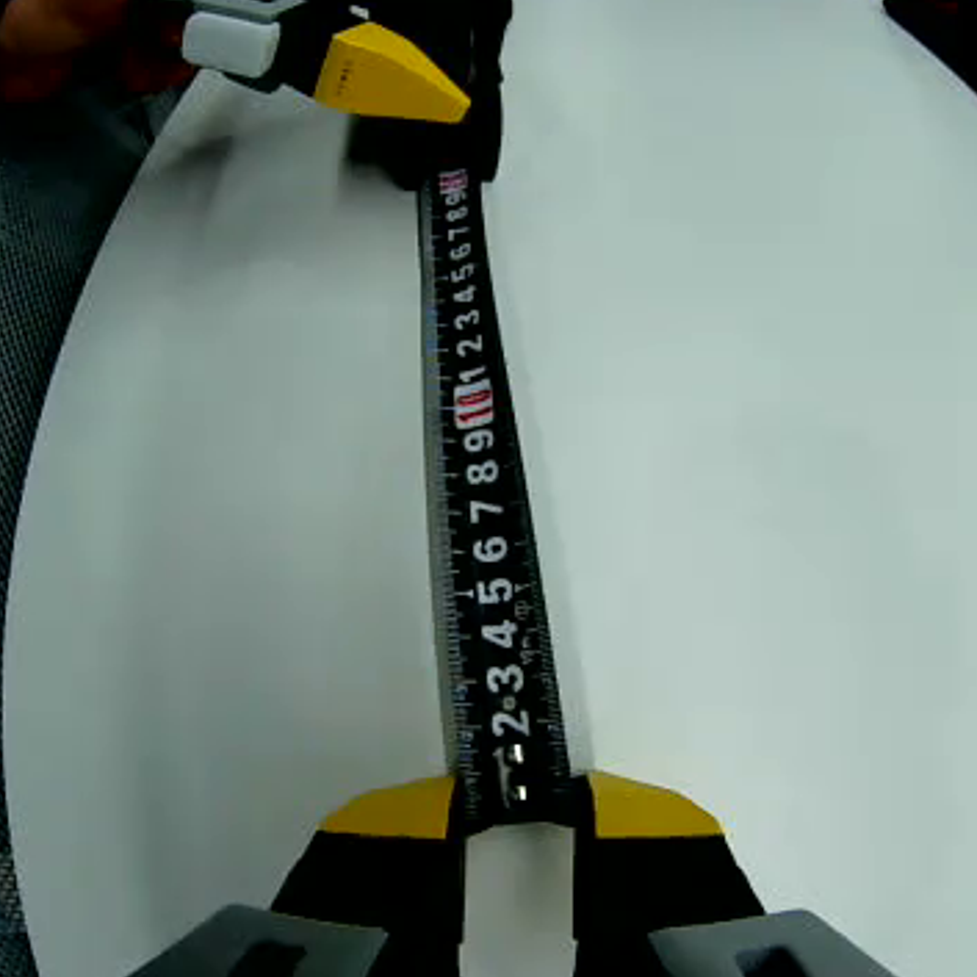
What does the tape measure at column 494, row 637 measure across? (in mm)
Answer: Roughly 23 mm.
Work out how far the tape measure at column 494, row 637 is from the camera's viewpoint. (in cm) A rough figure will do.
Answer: Looks like 12 cm.
